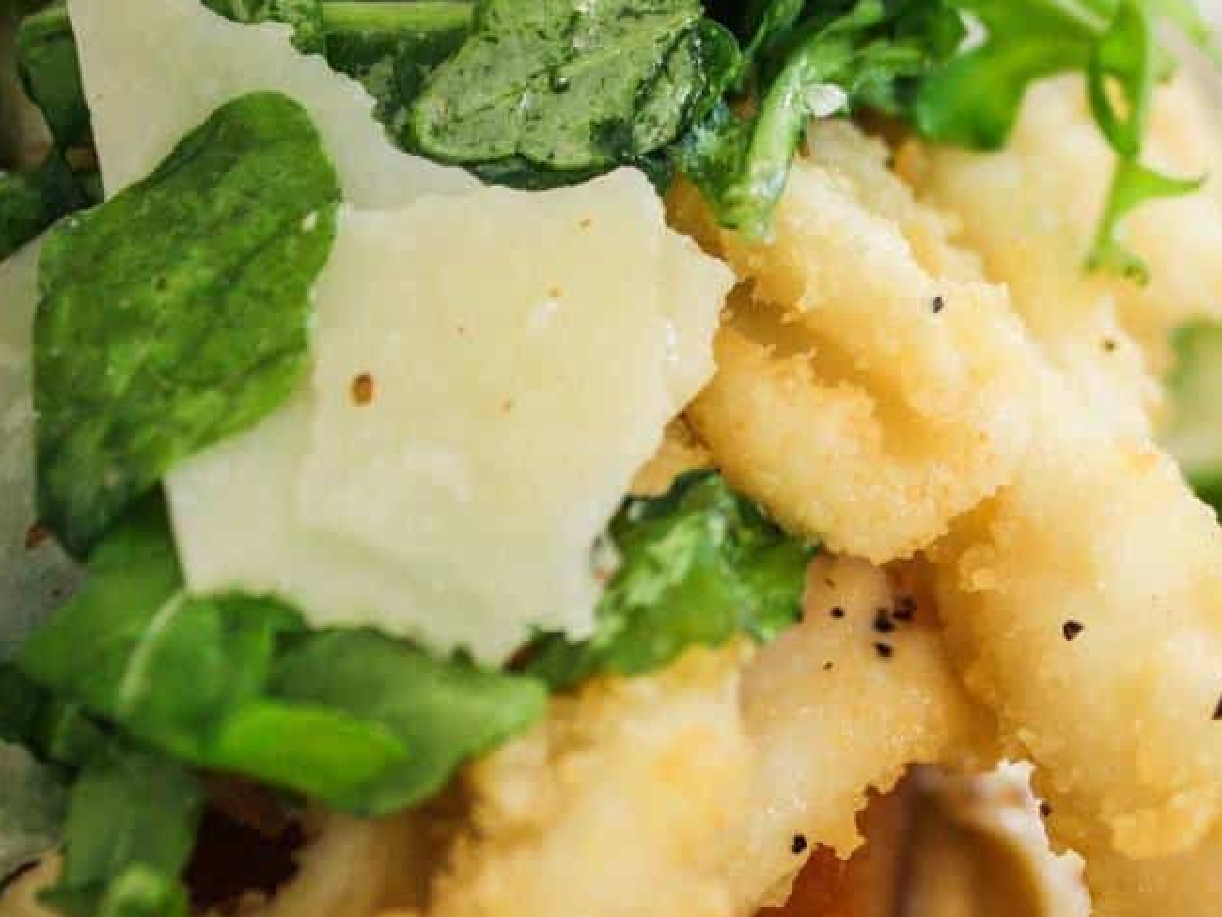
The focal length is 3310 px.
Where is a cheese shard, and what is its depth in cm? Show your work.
Position in the image: (462, 415)
Endpoints: (190, 589), (673, 231)
Apparent size = √((673 − 190)² + (589 − 231)²) = 601 px
Physical size ≈ 3.4 cm
Depth = focal length × physical size ÷ apparent size = 3310 × 3.4 ÷ 601 = 18.7 cm
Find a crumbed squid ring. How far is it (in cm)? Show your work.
Position in the image: (859, 360)
Endpoints: (816, 131), (919, 548)
Apparent size = √((919 − 816)² + (548 − 131)²) = 430 px
Physical size ≈ 2.7 cm
Depth = focal length × physical size ÷ apparent size = 3310 × 2.7 ÷ 430 = 20.8 cm
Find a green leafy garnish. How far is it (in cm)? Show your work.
Position in the image: (266, 685)
Endpoints: (51, 618), (511, 736)
Apparent size = √((511 − 51)² + (736 − 618)²) = 475 px
Physical size ≈ 2.6 cm
Depth = focal length × physical size ÷ apparent size = 3310 × 2.6 ÷ 475 = 18.1 cm
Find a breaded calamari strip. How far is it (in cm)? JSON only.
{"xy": [1176, 654], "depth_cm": 20.3}
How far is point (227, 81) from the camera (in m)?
0.20
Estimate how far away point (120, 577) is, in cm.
18.8
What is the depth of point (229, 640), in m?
0.18
